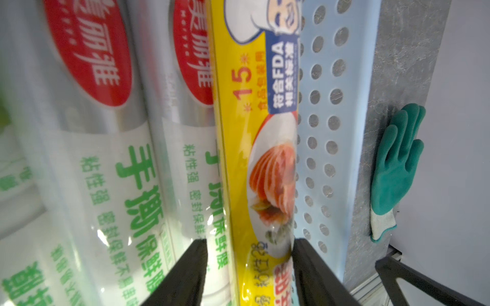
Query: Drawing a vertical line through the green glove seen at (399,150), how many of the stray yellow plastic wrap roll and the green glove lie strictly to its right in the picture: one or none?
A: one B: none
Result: B
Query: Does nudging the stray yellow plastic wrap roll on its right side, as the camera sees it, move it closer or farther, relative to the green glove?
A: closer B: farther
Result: B
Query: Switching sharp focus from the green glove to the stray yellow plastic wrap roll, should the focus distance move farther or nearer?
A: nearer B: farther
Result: A
